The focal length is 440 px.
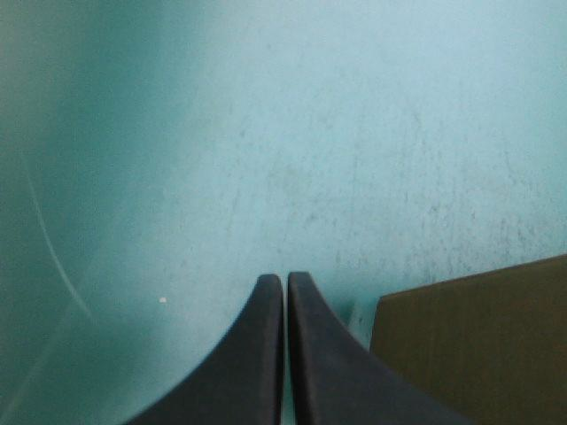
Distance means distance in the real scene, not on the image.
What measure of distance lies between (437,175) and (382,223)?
0.257 feet

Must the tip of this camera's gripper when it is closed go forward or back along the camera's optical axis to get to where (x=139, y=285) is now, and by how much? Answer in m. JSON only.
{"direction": "forward", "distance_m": 0.146}

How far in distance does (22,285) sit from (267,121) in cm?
19.2

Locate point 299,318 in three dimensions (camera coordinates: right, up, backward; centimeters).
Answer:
(0.4, -2.7, -9.1)

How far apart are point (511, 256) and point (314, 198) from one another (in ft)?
0.650

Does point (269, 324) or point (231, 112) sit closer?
point (269, 324)

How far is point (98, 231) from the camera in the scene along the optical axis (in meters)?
0.267

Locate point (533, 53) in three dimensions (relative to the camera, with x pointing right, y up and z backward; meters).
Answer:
(0.282, 0.153, -0.493)

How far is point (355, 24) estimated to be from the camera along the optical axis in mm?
401

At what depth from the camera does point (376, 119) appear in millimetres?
378

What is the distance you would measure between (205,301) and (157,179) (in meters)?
0.085

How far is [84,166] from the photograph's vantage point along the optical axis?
0.901 feet

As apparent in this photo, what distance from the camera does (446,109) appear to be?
0.414 m

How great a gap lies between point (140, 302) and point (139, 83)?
0.148 m

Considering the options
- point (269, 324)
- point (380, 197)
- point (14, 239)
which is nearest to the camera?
point (269, 324)

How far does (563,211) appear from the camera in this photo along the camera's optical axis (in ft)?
1.436

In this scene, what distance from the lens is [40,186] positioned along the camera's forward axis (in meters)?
0.261

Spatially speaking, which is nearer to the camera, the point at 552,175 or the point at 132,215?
the point at 132,215

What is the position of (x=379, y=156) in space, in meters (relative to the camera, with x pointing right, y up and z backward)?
(0.084, 0.029, -0.368)

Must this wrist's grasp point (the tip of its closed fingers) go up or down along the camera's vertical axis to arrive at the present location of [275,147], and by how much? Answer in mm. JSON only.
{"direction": "up", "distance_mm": 64}

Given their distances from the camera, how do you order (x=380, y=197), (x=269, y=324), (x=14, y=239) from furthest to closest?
1. (x=380, y=197)
2. (x=14, y=239)
3. (x=269, y=324)

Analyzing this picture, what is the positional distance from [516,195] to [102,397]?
0.382 meters

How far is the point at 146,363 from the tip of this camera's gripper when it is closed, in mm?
172

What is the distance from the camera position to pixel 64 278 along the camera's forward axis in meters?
0.252

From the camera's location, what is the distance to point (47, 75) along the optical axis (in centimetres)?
28.2

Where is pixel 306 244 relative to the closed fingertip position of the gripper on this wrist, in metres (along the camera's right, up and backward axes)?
(0.018, -0.008, -0.199)
